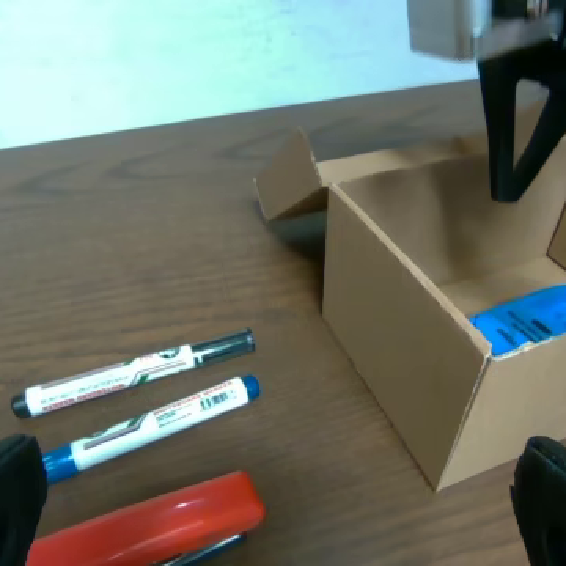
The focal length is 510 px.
Need the left-right offset of the blue-capped marker seen at 214,401 wrt the fingertips. -> 3.2 centimeters left
Forward gap along the gripper's axis between gripper tips and the blue-capped marker seen at 214,401? -> 14.9 centimeters
